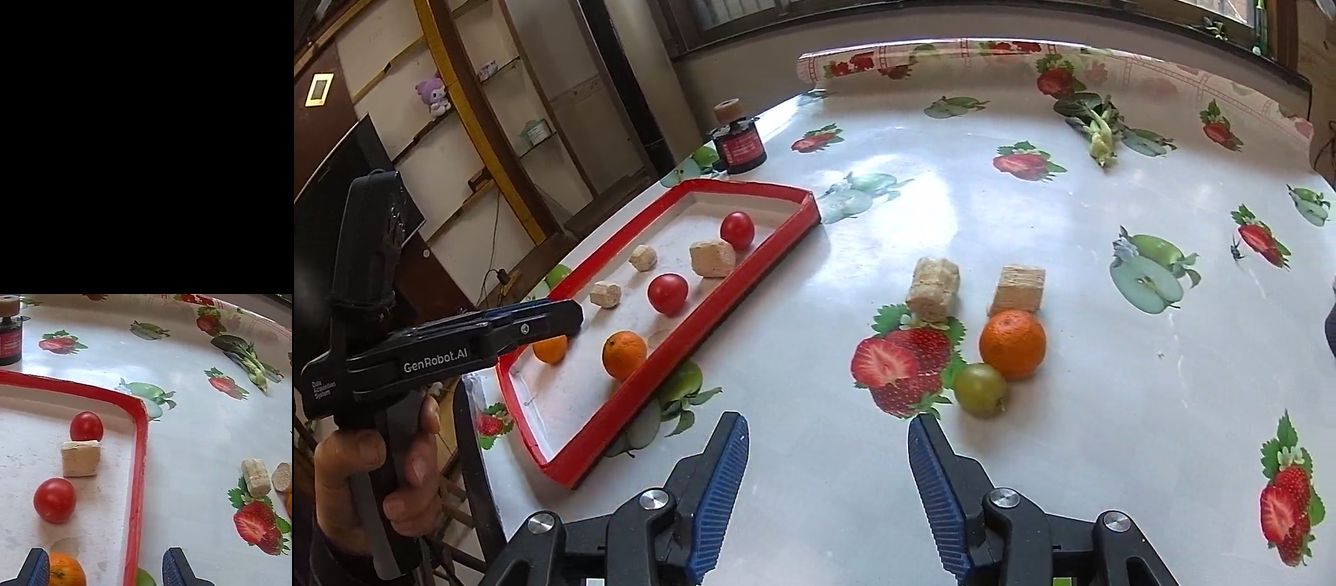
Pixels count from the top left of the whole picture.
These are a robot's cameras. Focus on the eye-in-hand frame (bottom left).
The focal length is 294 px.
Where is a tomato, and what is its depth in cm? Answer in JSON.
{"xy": [87, 425], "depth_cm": 25.7}
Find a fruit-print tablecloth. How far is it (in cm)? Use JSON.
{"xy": [206, 434], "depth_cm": 33.0}
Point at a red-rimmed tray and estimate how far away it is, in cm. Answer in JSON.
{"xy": [137, 472], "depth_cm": 24.5}
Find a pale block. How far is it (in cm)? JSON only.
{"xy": [80, 459], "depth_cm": 23.8}
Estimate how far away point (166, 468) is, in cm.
28.2
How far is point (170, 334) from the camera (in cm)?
53.1
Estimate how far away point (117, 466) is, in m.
0.27
